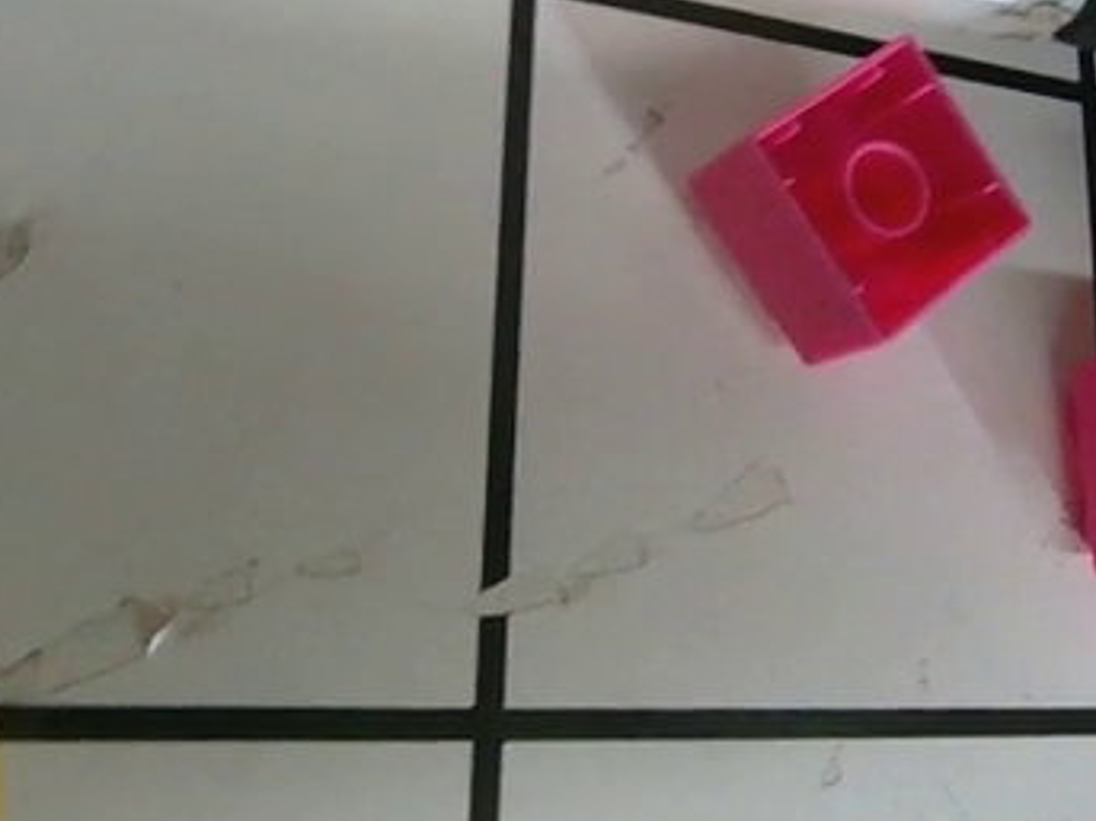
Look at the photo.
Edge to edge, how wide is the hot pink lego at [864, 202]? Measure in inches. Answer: 1.4 in
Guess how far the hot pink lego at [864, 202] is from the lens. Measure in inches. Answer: 6.6 in
